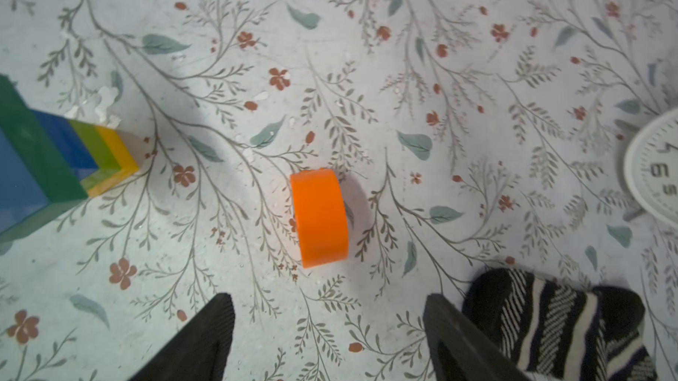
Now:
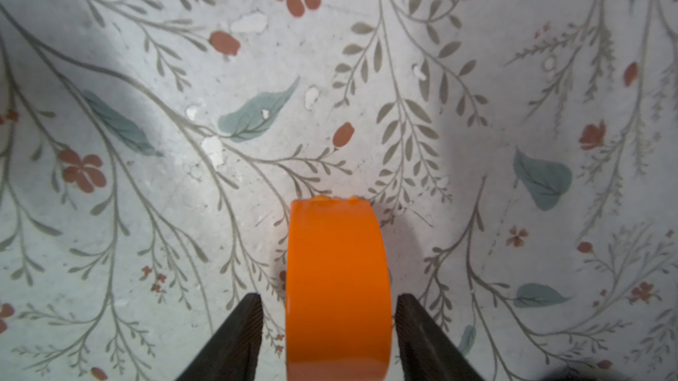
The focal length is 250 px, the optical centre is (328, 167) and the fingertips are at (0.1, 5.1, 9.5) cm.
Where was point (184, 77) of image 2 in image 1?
[234, 122]
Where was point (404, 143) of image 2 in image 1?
[340, 136]
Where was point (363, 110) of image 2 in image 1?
[317, 124]
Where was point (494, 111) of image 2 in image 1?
[379, 114]
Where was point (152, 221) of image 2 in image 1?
[218, 198]
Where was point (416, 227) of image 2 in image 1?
[358, 180]
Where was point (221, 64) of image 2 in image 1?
[250, 114]
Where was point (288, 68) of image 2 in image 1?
[280, 111]
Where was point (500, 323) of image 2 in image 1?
[428, 237]
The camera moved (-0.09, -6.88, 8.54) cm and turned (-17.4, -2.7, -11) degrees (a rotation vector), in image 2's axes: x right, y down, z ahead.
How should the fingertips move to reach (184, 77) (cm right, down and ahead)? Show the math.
In image 1: (234, 122)
Lens distortion: small
Corrected for the turn = (234, 122) rotated by (17.4, 2.7, 11) degrees = (256, 19)
Parallax in x = 256 − 184 = 72 px
Pixels from centre = 256 − 328 = -72 px
Depth = (focal length × move right − pixels from centre × move ahead) ÷ parallax = (250 × (-0.09) − (-72) × 8.54) ÷ 72 = (-22.5 − (-614.88)) ÷ 72 = 592.38 ÷ 72 = 8.2 cm
Right of the camera ≈ -4.7 cm
Down from the camera ≈ -2.8 cm
From the fingertips = (right, down, depth) − fingertips = (-4.7, -2.8, 8.2) − (0.1, 5.1, 9.5) = (-4.8, -7.9, -1.3) cm
Would closing now pinch that exact spot? no
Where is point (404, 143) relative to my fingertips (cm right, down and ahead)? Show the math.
In image 1: (340, 136)
Lens distortion: small
Corrected for the turn = (340, 136) rotated by (17.4, 2.7, 11) degrees = (367, 58)
Parallax in y = 58 − 143 = -85 px
Pixels from centre = 58 − 167 = -109 px
Depth = (focal length × move down − pixels from centre × move ahead) ÷ parallax = (250 × (-6.88) − (-109) × 8.54) ÷ (-85) = (-1720 − (-930.86)) ÷ (-85) = -789.14 ÷ (-85) = 9.3 cm
Right of the camera = (x − centre x) × depth ÷ focal length = (404 − 328) × 9.3 ÷ 250 = 2.8 cm
Down from the camera = (y − centre y) × depth ÷ focal length = (143 − 167) × 9.3 ÷ 250 = -0.9 cm
From the fingertips = (right, down, depth) − fingertips = (2.8, -0.9, 9.3) − (0.1, 5.1, 9.5) = (2.7, -6.0, -0.2) cm
Would closing now pinch that exact spot? no
